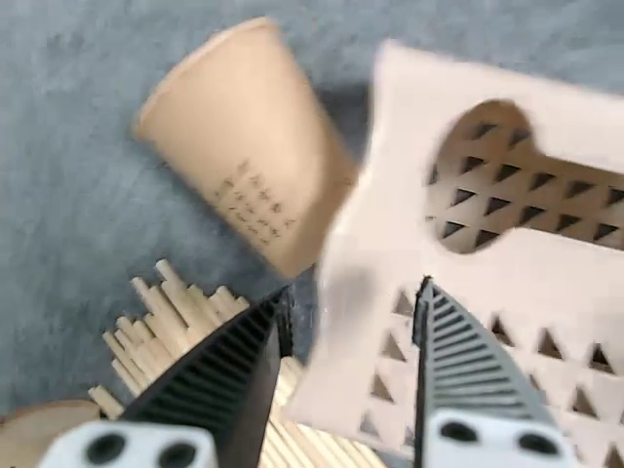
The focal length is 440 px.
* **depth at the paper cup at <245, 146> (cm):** 16.4
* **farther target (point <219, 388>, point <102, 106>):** point <102, 106>
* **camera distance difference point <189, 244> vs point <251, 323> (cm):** 12.6
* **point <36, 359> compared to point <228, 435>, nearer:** point <228, 435>
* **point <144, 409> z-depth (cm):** 8.4
